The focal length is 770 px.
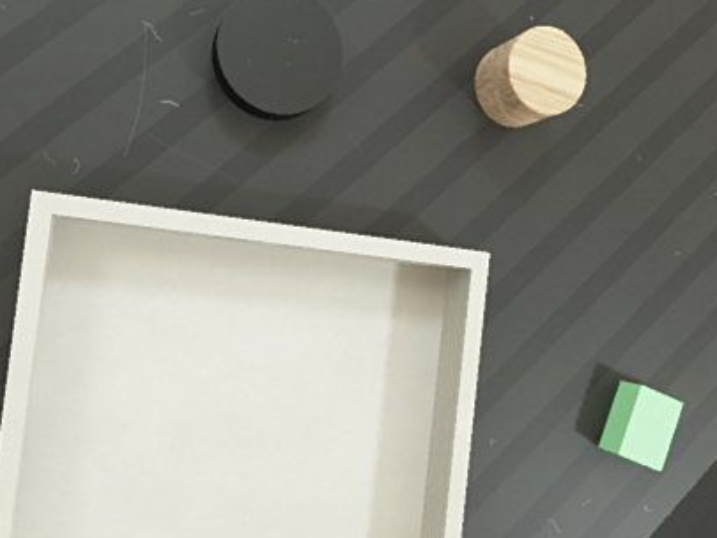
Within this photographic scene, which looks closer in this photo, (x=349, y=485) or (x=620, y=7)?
(x=349, y=485)

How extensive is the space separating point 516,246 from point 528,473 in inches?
4.45

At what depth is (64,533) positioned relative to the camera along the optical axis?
0.313 m

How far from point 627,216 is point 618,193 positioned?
0.043ft

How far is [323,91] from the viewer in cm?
33.6

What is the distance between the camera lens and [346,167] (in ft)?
1.171

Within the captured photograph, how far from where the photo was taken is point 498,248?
15.08 inches

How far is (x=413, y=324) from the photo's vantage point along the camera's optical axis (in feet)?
1.196

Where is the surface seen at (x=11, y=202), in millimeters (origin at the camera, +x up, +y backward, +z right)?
(27, -309, -142)

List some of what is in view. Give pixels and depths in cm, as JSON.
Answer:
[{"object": "tray", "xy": [236, 406], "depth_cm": 33.7}, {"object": "cylinder", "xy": [530, 76], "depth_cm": 35.2}, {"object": "block", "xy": [641, 425], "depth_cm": 39.1}]

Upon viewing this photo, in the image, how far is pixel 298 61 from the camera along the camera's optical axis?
333 millimetres

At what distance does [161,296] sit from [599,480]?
0.791 ft

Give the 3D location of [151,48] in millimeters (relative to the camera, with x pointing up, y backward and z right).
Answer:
(95, -327, -90)

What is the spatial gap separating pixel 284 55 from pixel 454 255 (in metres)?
0.115

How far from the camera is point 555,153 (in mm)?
394

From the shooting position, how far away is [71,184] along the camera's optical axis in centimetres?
31.7
